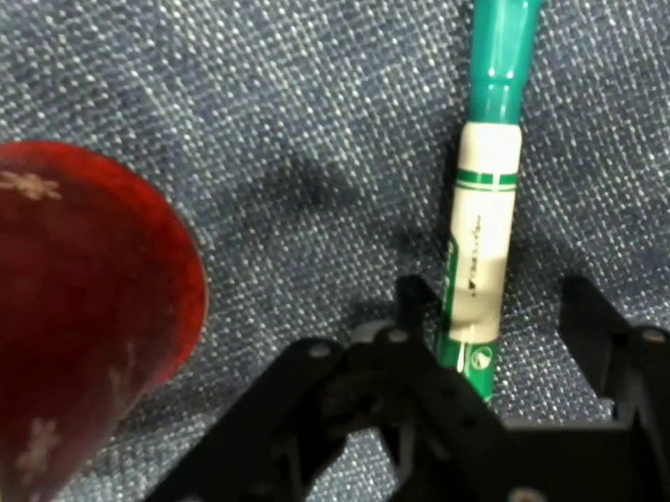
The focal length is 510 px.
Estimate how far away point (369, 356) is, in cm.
12.3
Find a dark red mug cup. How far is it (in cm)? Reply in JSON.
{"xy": [63, 279], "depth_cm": 10.4}
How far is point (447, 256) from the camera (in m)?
0.156
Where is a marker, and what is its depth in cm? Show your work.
Location: (486, 229)
Endpoints: (453, 193), (514, 200)
Size in the image = √((514 − 453)² + (200 − 193)²) = 61 px
True size ≈ 1.7 cm
Distance = focal length × true size ÷ size in the image = 510 × 1.7 ÷ 61 = 14.2 cm
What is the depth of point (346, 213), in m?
0.154
